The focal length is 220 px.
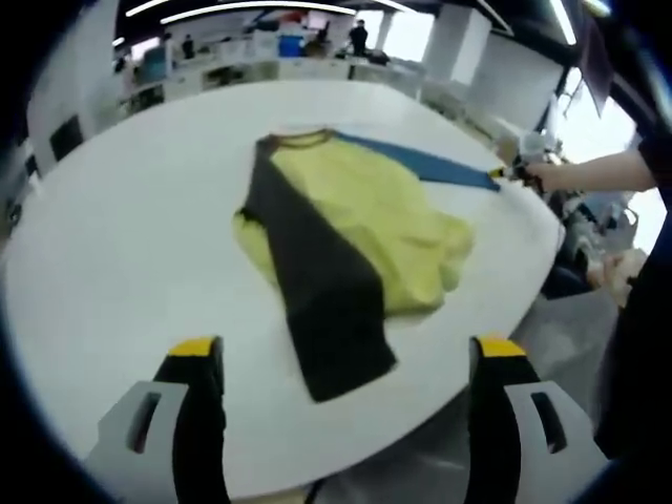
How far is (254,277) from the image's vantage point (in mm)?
228

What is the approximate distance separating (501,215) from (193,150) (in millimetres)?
674

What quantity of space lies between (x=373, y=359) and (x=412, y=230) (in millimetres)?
170

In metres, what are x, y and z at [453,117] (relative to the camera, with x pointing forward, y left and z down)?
(2.662, -1.634, -1.955)

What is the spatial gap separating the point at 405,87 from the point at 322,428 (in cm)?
267.8

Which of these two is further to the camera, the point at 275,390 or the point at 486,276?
the point at 486,276

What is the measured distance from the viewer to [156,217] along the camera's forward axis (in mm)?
245

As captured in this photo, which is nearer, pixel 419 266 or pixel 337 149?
pixel 419 266

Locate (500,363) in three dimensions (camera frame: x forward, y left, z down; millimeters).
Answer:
(70, -68, 51)

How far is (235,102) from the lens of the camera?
0.553 metres

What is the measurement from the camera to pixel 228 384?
15.5 centimetres

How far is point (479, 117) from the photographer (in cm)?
356.3

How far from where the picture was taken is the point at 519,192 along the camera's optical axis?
1.665ft

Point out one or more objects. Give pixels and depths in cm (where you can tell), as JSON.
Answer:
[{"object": "yellow shirt", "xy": [378, 215], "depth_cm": 29.9}, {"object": "white table", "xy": [116, 252]}, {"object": "blue sleeve", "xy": [425, 159], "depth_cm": 46.5}]

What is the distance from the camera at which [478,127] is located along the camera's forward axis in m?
3.698

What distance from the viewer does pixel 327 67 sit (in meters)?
1.802

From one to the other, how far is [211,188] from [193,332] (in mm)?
224
